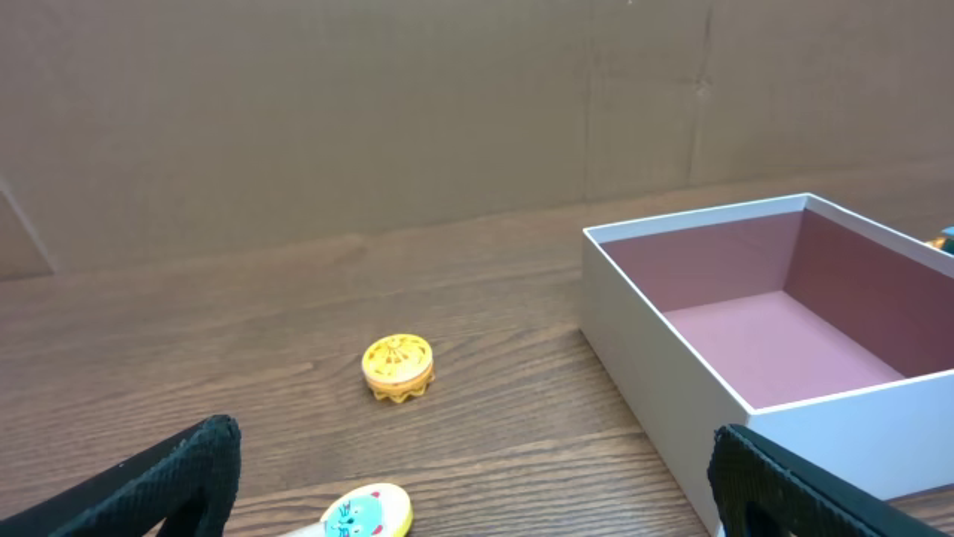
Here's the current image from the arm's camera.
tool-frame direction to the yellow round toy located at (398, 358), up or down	Down
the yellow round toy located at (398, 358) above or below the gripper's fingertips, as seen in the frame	Above
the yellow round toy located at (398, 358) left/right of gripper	Left
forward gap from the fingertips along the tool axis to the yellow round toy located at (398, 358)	214 millimetres
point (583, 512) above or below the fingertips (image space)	Below
